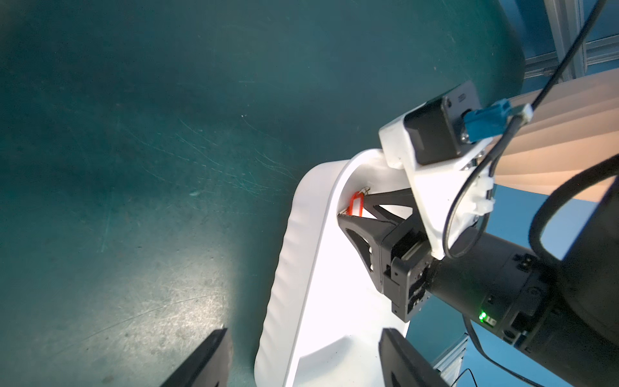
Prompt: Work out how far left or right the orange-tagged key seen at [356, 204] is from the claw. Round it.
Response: 5cm to the right

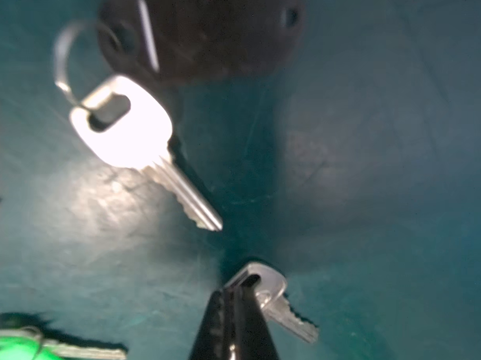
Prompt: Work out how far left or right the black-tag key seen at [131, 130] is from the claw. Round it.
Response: 3cm to the left

